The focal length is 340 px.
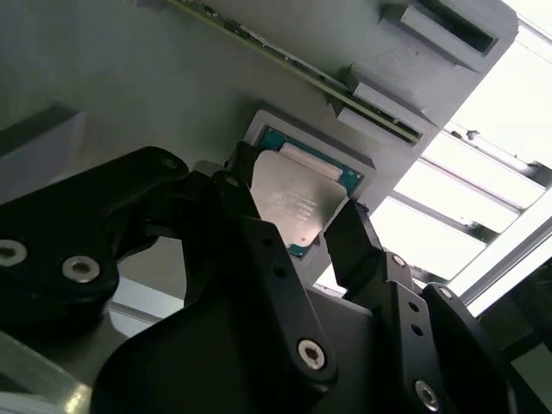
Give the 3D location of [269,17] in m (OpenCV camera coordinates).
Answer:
(-0.002, -0.071, 0.128)

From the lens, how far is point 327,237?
152mm

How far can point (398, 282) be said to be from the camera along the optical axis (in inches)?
4.15

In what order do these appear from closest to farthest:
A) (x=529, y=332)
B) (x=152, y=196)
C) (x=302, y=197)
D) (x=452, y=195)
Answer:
(x=152, y=196), (x=302, y=197), (x=452, y=195), (x=529, y=332)

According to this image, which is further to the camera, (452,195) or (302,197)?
(452,195)

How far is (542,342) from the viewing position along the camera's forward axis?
1.419 metres

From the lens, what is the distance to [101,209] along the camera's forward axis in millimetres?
76

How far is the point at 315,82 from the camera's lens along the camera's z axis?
0.370 ft

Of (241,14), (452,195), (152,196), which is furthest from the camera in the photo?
(452,195)

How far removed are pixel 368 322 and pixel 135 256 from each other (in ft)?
0.488

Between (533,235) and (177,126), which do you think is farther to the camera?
(533,235)

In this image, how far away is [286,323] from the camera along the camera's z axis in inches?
2.57

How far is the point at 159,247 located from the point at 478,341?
156 mm

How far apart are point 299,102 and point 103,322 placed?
0.369ft

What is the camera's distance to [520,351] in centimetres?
145.7

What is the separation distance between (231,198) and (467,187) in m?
0.130

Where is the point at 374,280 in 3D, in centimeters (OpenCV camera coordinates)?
(3.2, 2.4, 10.9)

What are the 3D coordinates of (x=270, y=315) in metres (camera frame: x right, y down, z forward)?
(-0.001, 0.021, 0.066)

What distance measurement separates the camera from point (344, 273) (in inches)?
5.09

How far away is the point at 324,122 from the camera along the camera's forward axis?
14.8 cm

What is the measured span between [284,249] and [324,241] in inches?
3.80

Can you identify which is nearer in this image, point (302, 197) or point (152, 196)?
point (152, 196)

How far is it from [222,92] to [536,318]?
4.672 ft
